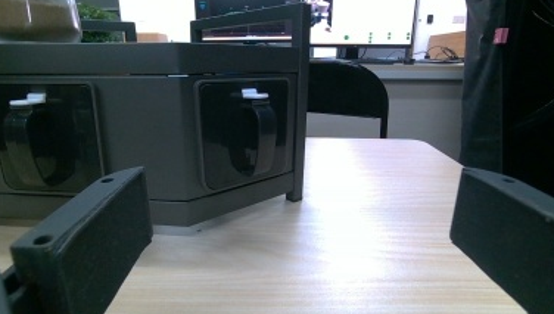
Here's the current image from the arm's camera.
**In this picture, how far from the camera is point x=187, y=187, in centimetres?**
21

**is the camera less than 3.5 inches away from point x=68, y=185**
no

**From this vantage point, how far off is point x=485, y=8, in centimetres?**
119

